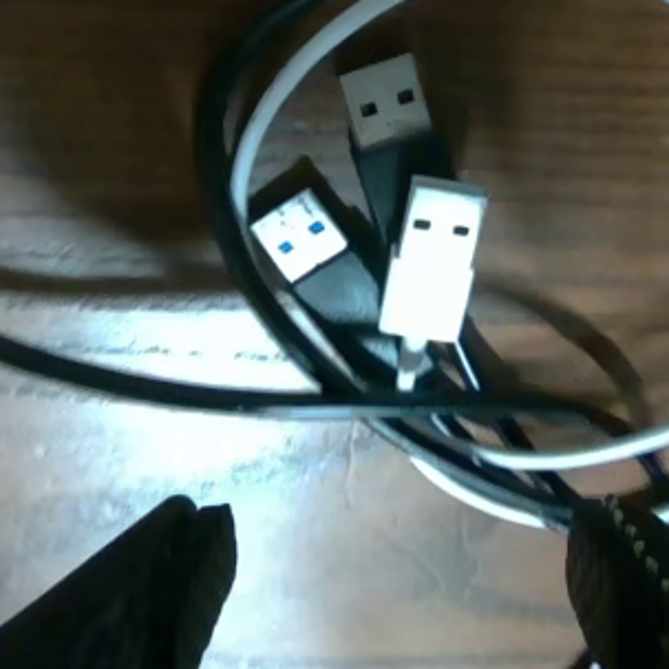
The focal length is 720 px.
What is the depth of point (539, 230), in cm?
13.0
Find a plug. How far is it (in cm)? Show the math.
Location: (433, 252)
Edges: (415, 339), (454, 182)
Size in the image = √((454 − 415)² + (339 − 182)²) = 162 px
True size ≈ 2.6 cm
Depth = focal length × true size ÷ size in the image = 720 × 2.6 ÷ 162 = 11.6 cm
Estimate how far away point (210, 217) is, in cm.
11.5
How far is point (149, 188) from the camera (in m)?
0.11
